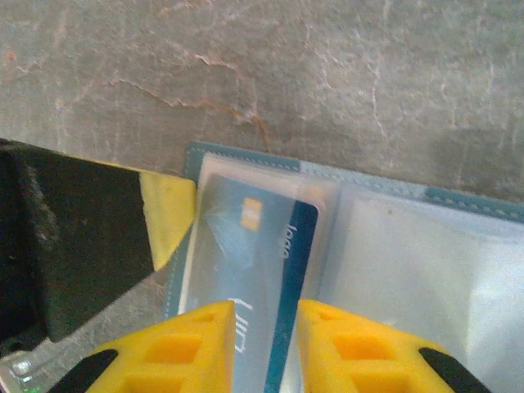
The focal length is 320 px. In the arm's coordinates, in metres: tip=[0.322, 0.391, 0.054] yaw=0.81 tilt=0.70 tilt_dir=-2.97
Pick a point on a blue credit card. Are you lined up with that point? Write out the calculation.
Blue credit card: pixel (255, 232)
Spot straight below the gripper: (310, 285)
Error right in the image ≈ -0.024 m
Error up in the image ≈ 0.018 m
Image right, in the arm's axes = (cos(yaw), sin(yaw)) = (cos(0.81), sin(0.81)) = (0.689, 0.724)
Image up, in the arm's axes = (-sin(yaw), cos(yaw)) = (-0.724, 0.689)
Move = error right · image right + error up · image up = -0.024 · (0.689, 0.724) + 0.018 · (-0.724, 0.689) = (-0.030, -0.005) m
Target = tip + move = (0.322, 0.391) + (-0.030, -0.005) = (0.292, 0.386) m
Length of the move = √((-0.030)² + (-0.005)²) = 0.030 m
Lined up (within 0.02 m)? 0.030 ≥ 0.02, so no
